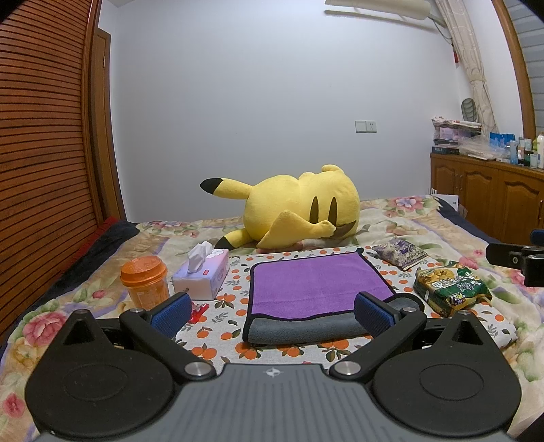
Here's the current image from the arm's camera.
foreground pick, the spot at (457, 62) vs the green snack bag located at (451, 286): the green snack bag located at (451, 286)
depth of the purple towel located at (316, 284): 54.1 cm
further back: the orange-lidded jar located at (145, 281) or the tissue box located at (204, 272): the tissue box
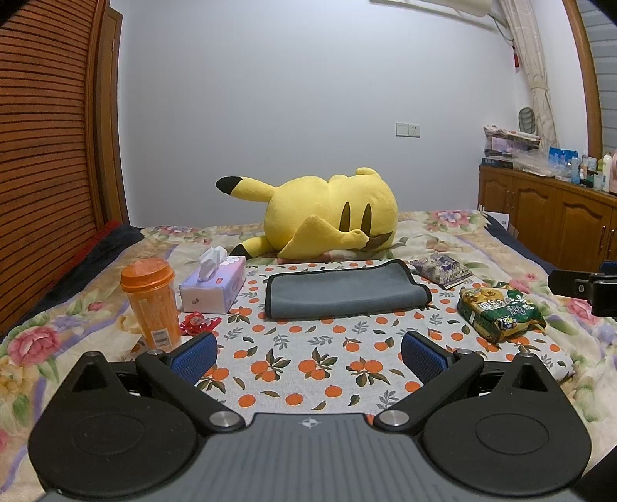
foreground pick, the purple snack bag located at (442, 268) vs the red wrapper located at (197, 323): the red wrapper
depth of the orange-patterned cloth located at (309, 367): 37.2 cm
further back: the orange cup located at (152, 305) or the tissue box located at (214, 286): the tissue box
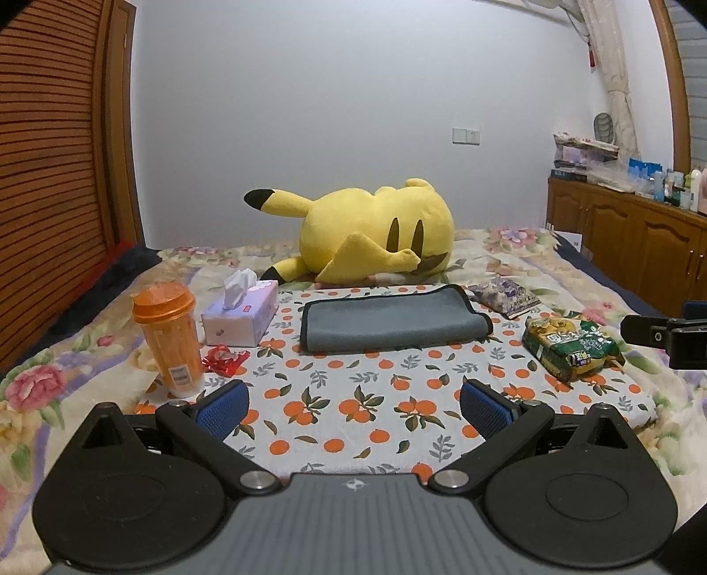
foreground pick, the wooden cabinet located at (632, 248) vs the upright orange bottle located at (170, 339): the upright orange bottle
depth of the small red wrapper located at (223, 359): 44.1 cm
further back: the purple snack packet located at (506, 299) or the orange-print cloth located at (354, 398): the purple snack packet
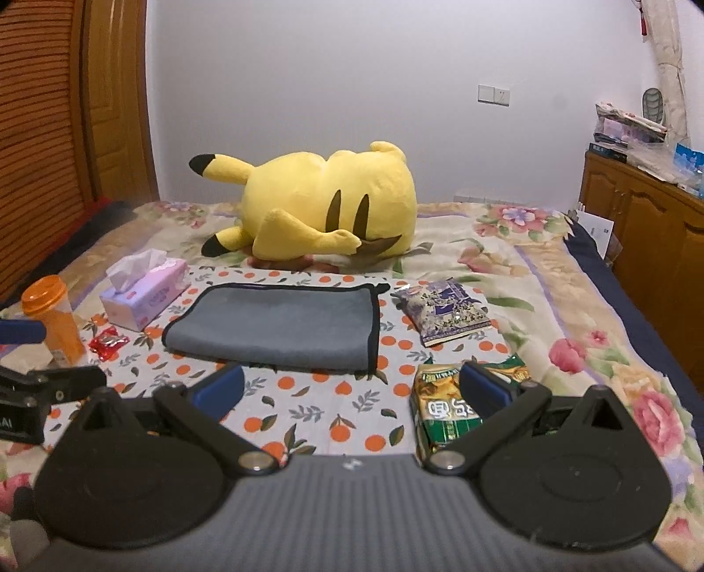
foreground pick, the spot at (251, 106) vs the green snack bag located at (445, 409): the green snack bag located at (445, 409)
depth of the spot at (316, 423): 32.6 cm
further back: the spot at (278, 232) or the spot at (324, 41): the spot at (324, 41)
